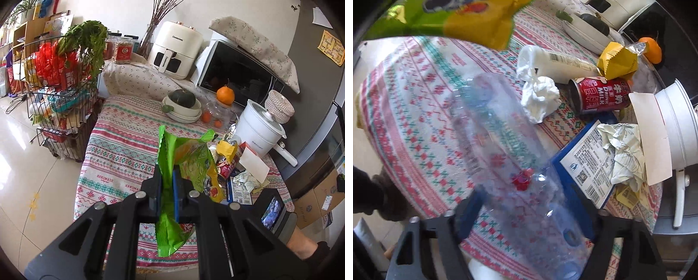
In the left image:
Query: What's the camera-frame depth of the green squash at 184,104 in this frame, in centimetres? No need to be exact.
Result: 51 cm
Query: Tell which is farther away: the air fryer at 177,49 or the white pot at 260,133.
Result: The air fryer
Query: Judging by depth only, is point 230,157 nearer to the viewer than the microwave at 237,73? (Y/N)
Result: Y
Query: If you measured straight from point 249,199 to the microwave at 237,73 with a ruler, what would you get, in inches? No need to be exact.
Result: 21 in
